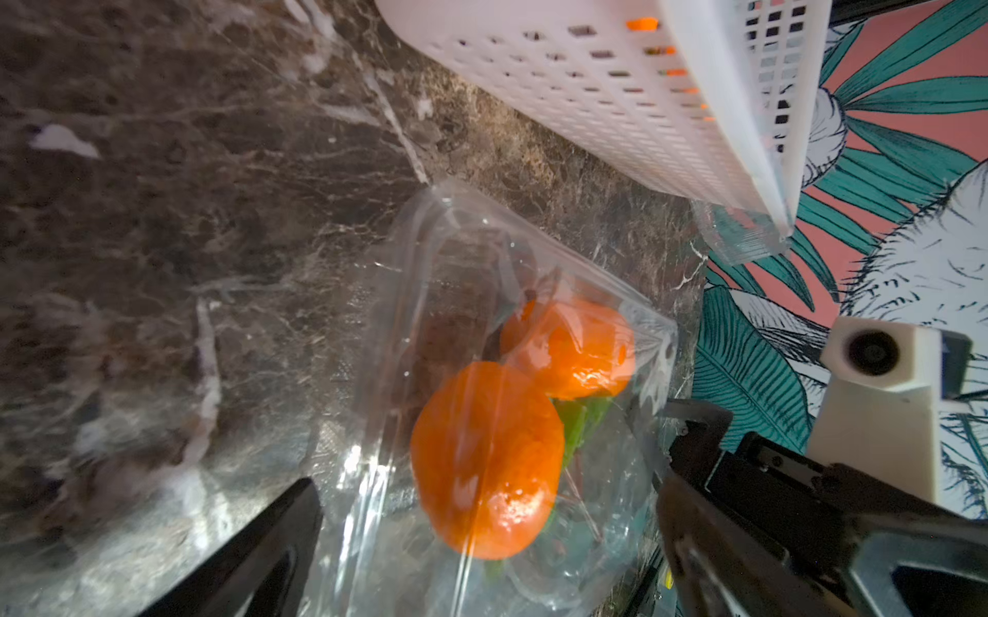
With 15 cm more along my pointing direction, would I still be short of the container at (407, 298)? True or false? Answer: false
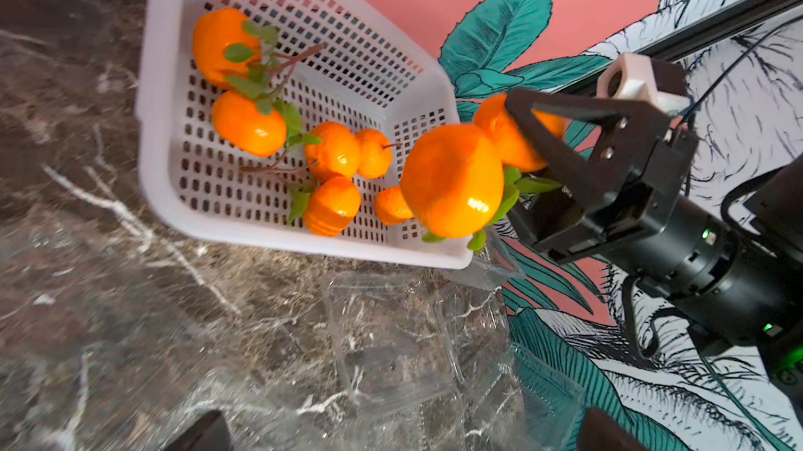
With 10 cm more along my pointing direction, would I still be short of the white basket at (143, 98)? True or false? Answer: true
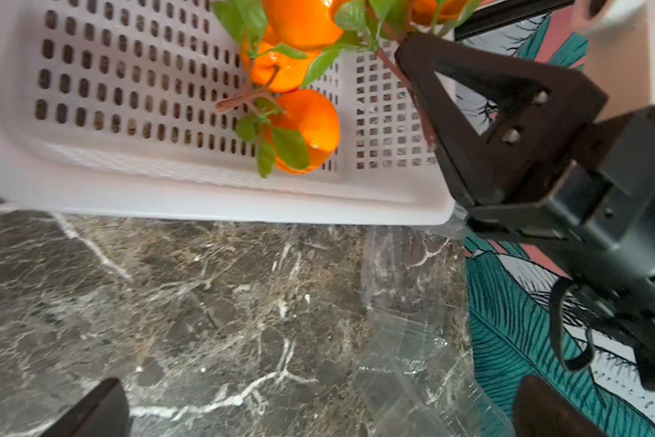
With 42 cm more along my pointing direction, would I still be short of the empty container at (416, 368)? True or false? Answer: false
